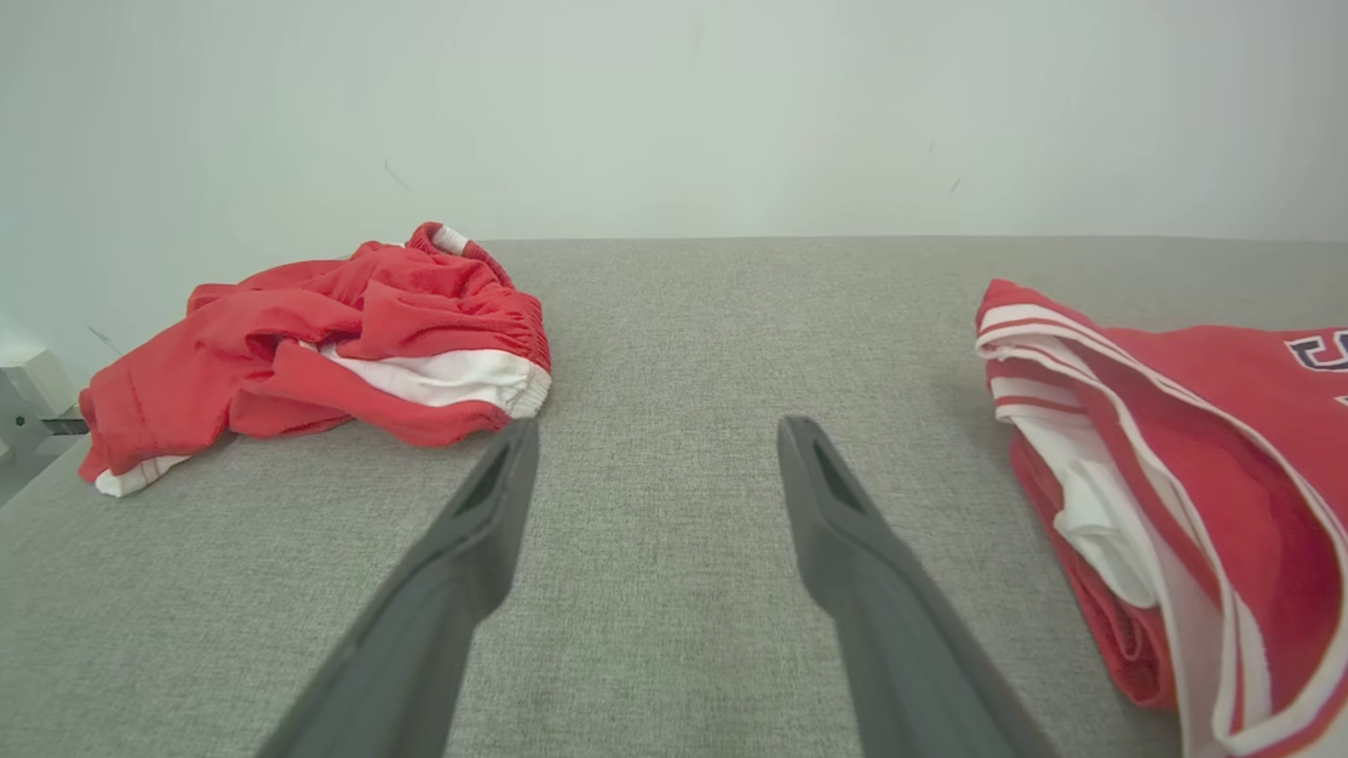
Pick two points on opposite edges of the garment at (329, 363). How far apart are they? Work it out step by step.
Actual span ≈ 21.4 cm
Edge pixels: (89, 430), (540, 305)
Apparent span = sqrt((540 - 89)^2 + (430 - 305)^2) = 468 px
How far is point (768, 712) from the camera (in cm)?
17.3
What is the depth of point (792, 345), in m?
0.30
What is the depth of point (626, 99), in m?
0.56
